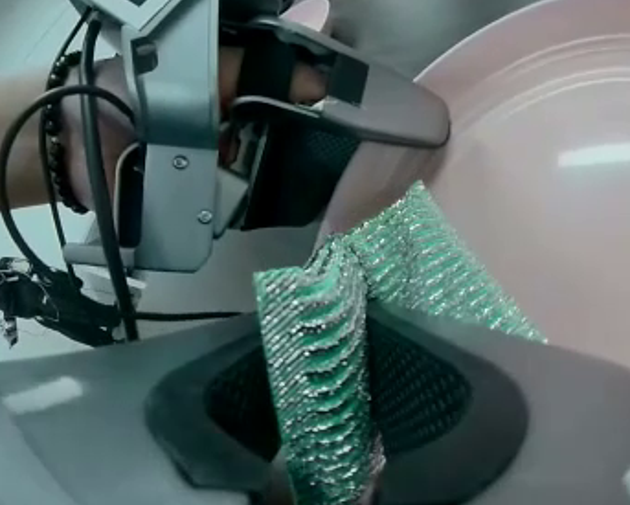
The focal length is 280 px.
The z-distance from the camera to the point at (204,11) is 6.3cm.
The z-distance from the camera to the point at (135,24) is 5.9cm.
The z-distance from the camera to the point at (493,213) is 10.9cm.
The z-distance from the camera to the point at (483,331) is 7.7cm.
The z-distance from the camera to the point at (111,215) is 8.2cm.
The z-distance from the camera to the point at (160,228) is 9.4cm.
